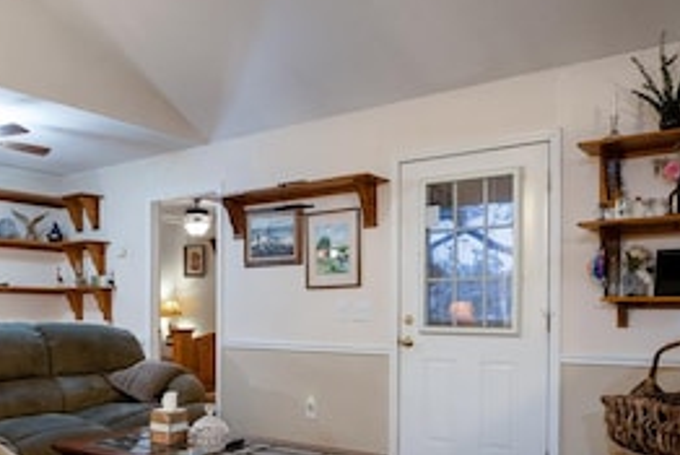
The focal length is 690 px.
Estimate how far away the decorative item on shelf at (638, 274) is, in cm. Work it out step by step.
Opposite edges: (635, 244), (635, 297)
True size ≈ 26.7 cm
Apparent size = 297 - 244 = 53 px
Depth = focal length * true size / apparent size = 690 * 26.7 / 53 = 347.6 cm
